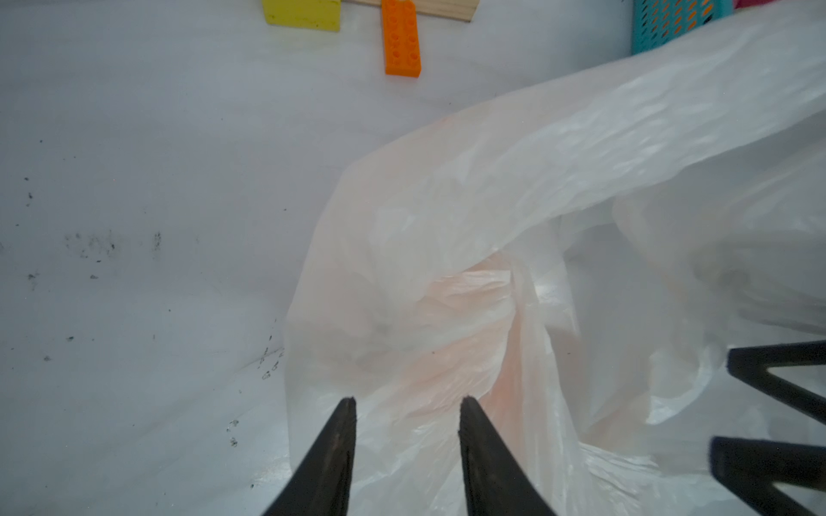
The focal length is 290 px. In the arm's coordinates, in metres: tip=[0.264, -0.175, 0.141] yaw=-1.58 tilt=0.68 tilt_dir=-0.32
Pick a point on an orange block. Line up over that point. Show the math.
Orange block: at (402, 61)
Spot straight below the gripper: (363, 353)
Gap right in the picture ~ 0.027 m
Gap up in the picture ~ 0.233 m
Picture right, in the arm's axes = (cos(yaw), sin(yaw)) = (cos(-1.58), sin(-1.58)) = (-0.009, -1.000)
Picture up, in the arm's axes = (-sin(yaw), cos(yaw)) = (1.000, -0.009)
Move = gap right * picture right + gap up * picture up = 0.027 * (-0.009, -1.000) + 0.233 * (1.000, -0.009) = (0.233, -0.029) m
Target = tip + move = (0.264, -0.175) + (0.233, -0.029) = (0.497, -0.204) m
Length of the move = sqrt(0.233**2 + (-0.029)**2) = 0.235 m
Already lined up (within 0.02 m)? 0.235 >= 0.02, so no
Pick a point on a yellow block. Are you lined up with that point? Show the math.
Yellow block: at (316, 20)
Spot straight below the gripper: (363, 353)
Gap right in the picture ~ -0.047 m
Gap up in the picture ~ 0.255 m
Picture right, in the arm's axes = (cos(yaw), sin(yaw)) = (cos(-1.58), sin(-1.58)) = (-0.009, -1.000)
Picture up, in the arm's axes = (-sin(yaw), cos(yaw)) = (1.000, -0.009)
Move = gap right * picture right + gap up * picture up = -0.047 * (-0.009, -1.000) + 0.255 * (1.000, -0.009) = (0.255, 0.045) m
Target = tip + move = (0.264, -0.175) + (0.255, 0.045) = (0.519, -0.130) m
Length of the move = sqrt(0.255**2 + 0.045**2) = 0.259 m
Lined up (within 0.02 m)? 0.259 >= 0.02, so no
